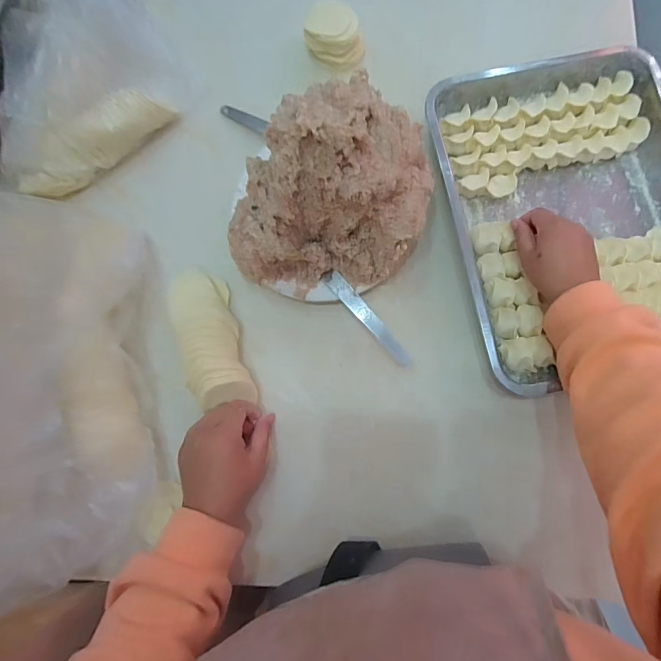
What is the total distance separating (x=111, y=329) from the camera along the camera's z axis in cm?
47.9

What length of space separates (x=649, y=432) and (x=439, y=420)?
212 millimetres

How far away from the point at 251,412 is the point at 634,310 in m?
0.395

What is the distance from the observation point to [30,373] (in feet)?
1.440

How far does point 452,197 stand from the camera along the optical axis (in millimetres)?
445

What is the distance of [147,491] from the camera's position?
0.451 meters

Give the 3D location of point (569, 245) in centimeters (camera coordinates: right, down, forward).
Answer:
(25.1, -9.0, 38.7)

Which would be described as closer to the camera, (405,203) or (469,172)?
(405,203)

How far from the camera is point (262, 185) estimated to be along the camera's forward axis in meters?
0.424

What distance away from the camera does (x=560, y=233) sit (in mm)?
387

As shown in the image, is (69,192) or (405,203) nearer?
(405,203)

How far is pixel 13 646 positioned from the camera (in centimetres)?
34.9

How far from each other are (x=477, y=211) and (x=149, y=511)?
516mm

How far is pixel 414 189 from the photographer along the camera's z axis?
0.419m

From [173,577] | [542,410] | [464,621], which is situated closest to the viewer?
[464,621]

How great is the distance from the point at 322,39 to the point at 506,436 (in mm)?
557

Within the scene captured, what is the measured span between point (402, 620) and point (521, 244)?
1.204 ft

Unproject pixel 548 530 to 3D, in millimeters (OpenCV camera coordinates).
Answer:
(242, 220, 420)

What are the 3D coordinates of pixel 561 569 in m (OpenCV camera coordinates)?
(0.250, 0.255, 0.409)

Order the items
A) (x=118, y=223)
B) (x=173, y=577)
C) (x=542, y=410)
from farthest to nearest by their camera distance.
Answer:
(x=118, y=223) > (x=542, y=410) > (x=173, y=577)

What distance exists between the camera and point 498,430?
1.466ft

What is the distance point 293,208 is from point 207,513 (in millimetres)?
306

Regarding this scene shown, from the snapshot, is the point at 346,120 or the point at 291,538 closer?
the point at 346,120
